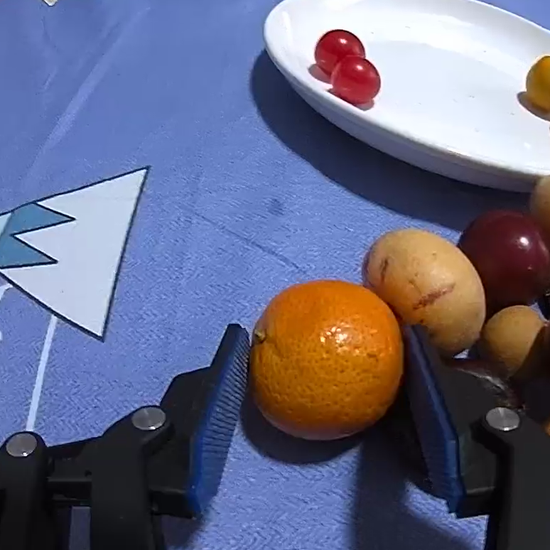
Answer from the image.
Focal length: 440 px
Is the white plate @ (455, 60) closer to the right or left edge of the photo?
Right.
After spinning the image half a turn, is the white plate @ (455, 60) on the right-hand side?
No.
